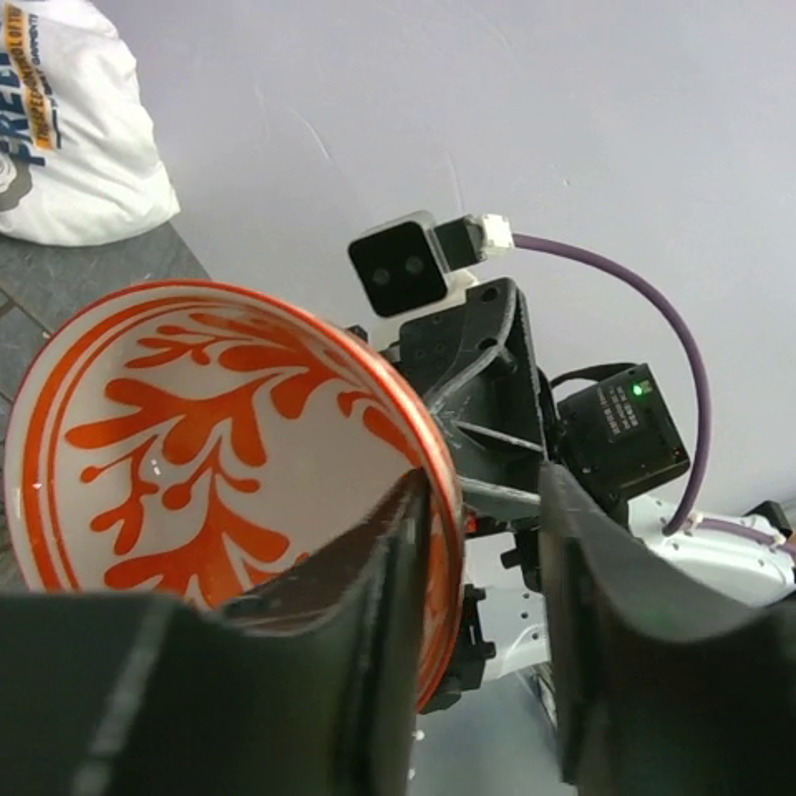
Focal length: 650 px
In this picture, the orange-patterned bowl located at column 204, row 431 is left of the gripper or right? Left, as far as I can tell.
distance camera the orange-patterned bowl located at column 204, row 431 Somewhere near 18.0 cm.
